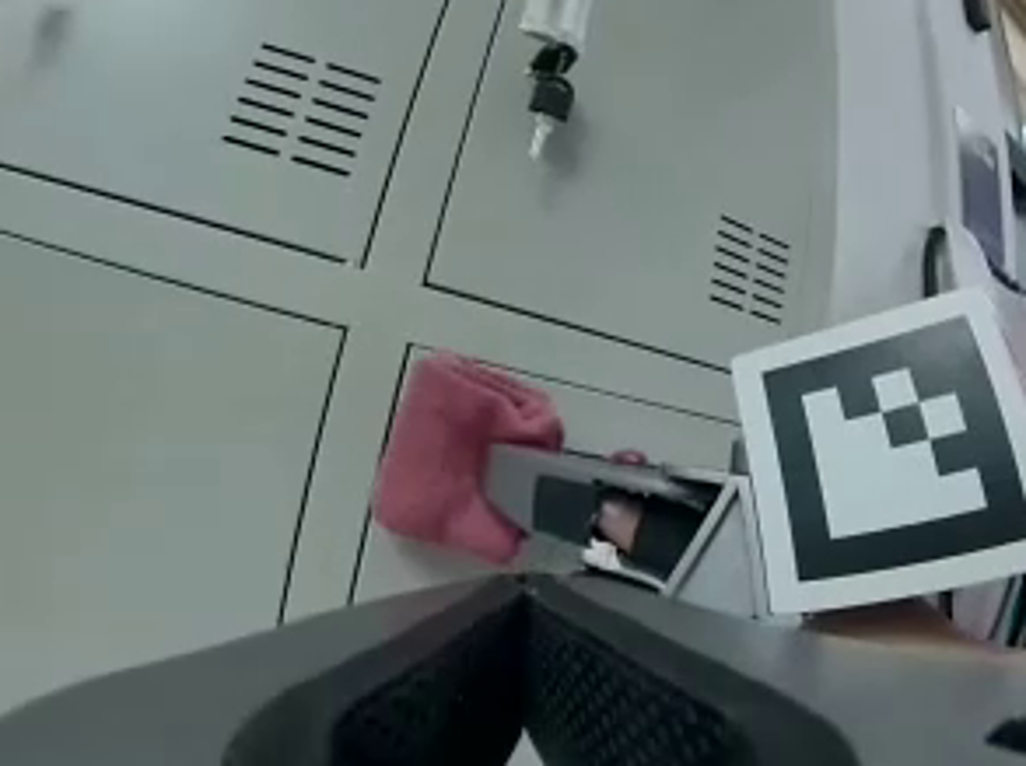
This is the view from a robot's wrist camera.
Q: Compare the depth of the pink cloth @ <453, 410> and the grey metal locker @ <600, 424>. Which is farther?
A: The grey metal locker is further away.
